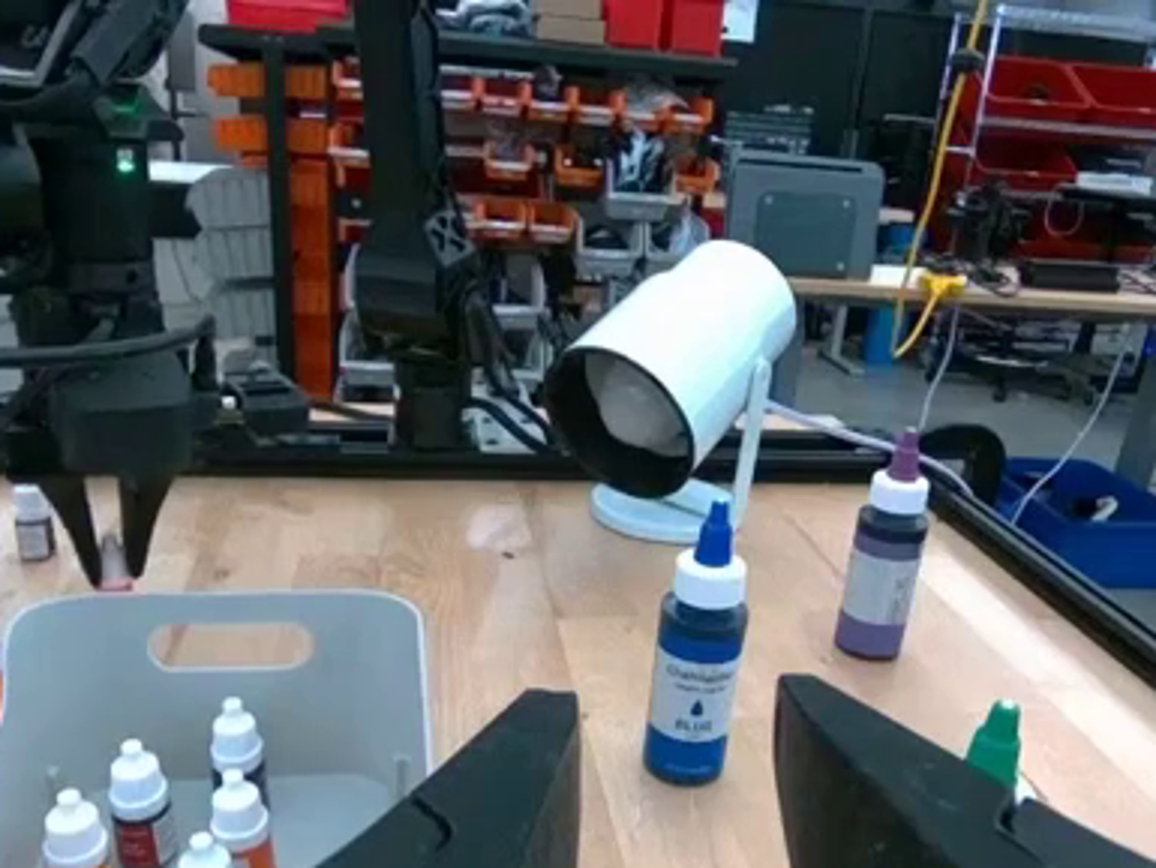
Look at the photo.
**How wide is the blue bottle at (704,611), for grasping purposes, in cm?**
3.1 cm

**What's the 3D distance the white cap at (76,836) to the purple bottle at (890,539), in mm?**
350 mm

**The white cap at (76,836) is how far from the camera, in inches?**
11.3 in

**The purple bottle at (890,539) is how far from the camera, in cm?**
45.5 cm

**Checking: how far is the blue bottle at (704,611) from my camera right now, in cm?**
35.5 cm

